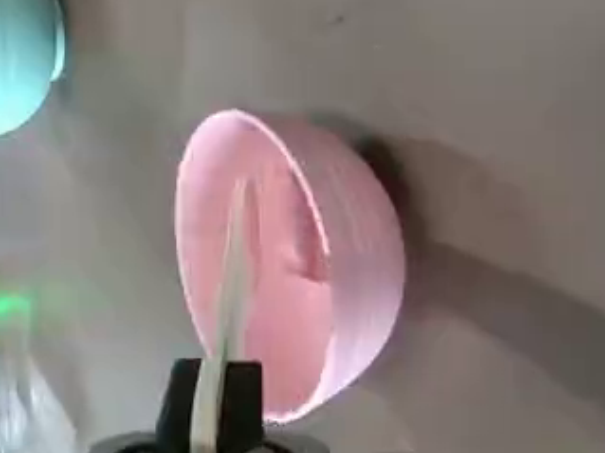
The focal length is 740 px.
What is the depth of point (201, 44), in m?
0.42
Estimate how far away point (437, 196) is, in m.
0.27
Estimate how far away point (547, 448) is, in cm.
23.7
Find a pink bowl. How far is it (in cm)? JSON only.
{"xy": [302, 292], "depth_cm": 32.0}
